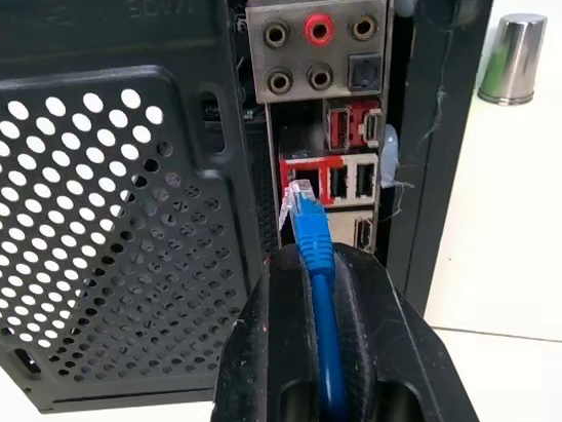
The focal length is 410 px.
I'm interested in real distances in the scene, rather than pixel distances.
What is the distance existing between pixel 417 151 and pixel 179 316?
0.381 feet

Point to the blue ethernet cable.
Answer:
(317, 242)

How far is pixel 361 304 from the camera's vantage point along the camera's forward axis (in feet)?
0.219

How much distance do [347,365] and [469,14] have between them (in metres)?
0.098

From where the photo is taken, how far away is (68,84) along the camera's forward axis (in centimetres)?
11.0

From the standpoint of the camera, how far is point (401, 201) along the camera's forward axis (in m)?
0.149

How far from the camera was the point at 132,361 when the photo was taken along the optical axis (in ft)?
0.615

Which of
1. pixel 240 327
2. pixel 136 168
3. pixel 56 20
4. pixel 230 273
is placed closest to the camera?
pixel 240 327

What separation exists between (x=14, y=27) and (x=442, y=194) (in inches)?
5.56

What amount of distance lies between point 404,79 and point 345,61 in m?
0.020

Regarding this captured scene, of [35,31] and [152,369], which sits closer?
[35,31]

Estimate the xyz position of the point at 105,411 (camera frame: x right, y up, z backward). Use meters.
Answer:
(-0.092, -0.105, -0.205)

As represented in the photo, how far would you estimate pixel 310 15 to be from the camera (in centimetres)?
11.0

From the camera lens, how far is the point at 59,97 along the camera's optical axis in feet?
0.367

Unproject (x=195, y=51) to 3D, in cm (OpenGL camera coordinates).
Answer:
(-2.4, 4.4, -11.2)

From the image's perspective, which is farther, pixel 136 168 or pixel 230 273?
pixel 230 273

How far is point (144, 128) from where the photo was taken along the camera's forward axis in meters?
0.120

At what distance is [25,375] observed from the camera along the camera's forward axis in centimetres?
18.2

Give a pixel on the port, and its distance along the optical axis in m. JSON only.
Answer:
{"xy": [306, 176], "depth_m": 0.141}
